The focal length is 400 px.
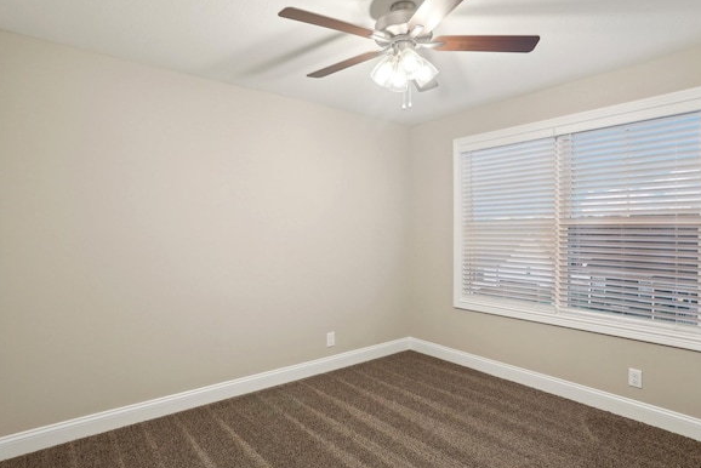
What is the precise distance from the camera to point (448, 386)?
343 cm

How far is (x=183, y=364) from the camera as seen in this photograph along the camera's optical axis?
9.79 ft

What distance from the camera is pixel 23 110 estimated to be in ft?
7.76

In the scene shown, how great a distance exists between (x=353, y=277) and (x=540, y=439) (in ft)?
6.84

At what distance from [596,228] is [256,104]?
9.47ft

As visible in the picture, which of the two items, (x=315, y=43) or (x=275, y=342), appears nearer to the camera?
(x=315, y=43)

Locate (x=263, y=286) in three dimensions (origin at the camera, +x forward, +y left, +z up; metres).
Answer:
(3.40, 0.74, -0.45)

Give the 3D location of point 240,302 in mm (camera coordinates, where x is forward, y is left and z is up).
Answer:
(3273, 906, -566)

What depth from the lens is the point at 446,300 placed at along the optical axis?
414 cm

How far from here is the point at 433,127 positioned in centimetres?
427

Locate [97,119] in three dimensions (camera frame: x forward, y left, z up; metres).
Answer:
(2.61, 1.67, 0.75)

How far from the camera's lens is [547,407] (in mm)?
3024

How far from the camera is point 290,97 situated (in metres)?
3.54

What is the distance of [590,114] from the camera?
3068 millimetres

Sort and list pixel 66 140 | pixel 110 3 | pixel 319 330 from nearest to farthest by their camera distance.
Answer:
pixel 110 3
pixel 66 140
pixel 319 330

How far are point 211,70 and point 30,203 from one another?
1466 millimetres

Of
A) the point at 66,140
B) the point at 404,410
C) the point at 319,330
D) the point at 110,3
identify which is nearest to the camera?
the point at 110,3

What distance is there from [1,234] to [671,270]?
4242 mm

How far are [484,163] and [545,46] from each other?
1364 mm

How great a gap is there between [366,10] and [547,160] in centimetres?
208

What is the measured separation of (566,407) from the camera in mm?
3026

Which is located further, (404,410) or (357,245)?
(357,245)

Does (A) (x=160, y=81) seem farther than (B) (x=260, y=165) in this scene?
No
